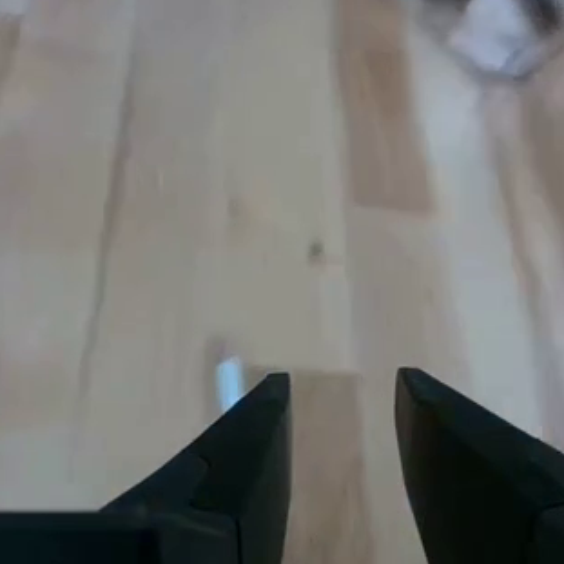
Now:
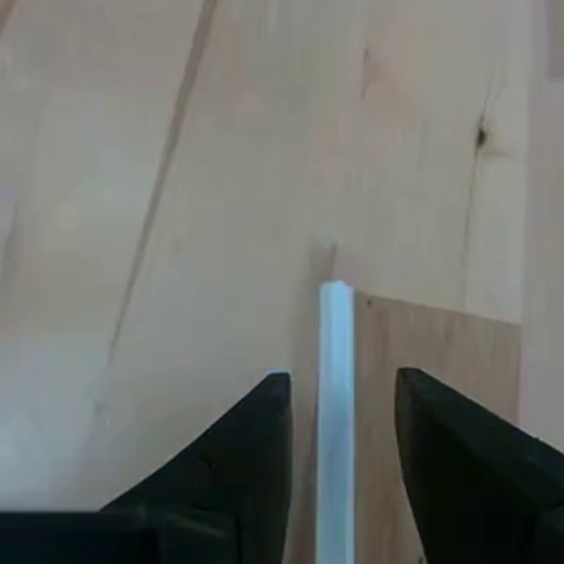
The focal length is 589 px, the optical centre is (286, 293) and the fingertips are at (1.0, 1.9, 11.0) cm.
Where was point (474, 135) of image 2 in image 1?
[309, 249]
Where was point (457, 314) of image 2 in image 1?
[316, 373]
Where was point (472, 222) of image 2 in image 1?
[316, 309]
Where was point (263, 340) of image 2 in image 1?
[181, 409]
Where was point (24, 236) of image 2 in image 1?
[1, 353]
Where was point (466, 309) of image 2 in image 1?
[321, 369]
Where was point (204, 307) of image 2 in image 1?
[137, 392]
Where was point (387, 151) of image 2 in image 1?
[253, 266]
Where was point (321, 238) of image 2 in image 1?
[216, 330]
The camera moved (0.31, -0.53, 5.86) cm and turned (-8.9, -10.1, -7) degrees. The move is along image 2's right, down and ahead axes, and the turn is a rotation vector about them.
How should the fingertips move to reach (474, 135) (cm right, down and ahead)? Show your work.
In image 1: (309, 249)
Lens distortion: small
Corrected for the turn = (309, 249) rotated by (8.9, 10.1, 7) degrees = (428, 163)
Parallax in x = 428 - 474 = -46 px
Pixels from centre = 428 - 286 = 142 px
Depth = (focal length · move right - pixels from centre · move ahead) / parallax = (589 · 0.31 - 142 · 5.86) / (-46) = (182.59 - 832.12) / (-46) = -649.53 / (-46) = 14.1 cm
Right of the camera = (x - centre x) · depth / focal length = (474 - 286) · 14.1 / 589 = 4.5 cm
Down from the camera = (y - centre y) · depth / focal length = (135 - 293) · 14.1 / 589 = -3.8 cm
From the fingertips = (right, down, depth) - fingertips = (4.5, -3.8, 14.1) - (1.0, 1.9, 11.0) = (3.5, -5.7, 3.1) cm
Between the fingers? no
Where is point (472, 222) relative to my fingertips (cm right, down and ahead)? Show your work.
In image 1: (316, 309)
Lens distortion: small
Corrected for the turn = (316, 309) rotated by (8.9, 10.1, 7) degrees = (426, 227)
Parallax in x = 426 - 472 = -46 px
Pixels from centre = 426 - 286 = 140 px
Depth = (focal length · move right - pixels from centre · move ahead) / parallax = (589 · 0.31 - 140 · 5.86) / (-46) = (182.59 - 820.4) / (-46) = -637.81 / (-46) = 13.9 cm
Right of the camera = (x - centre x) · depth / focal length = (472 - 286) · 13.9 / 589 = 4.4 cm
Down from the camera = (y - centre y) · depth / focal length = (222 - 293) · 13.9 / 589 = -1.7 cm
From the fingertips = (right, down, depth) - fingertips = (4.4, -1.7, 13.9) - (1.0, 1.9, 11.0) = (3.4, -3.6, 2.9) cm
Between the fingers? no
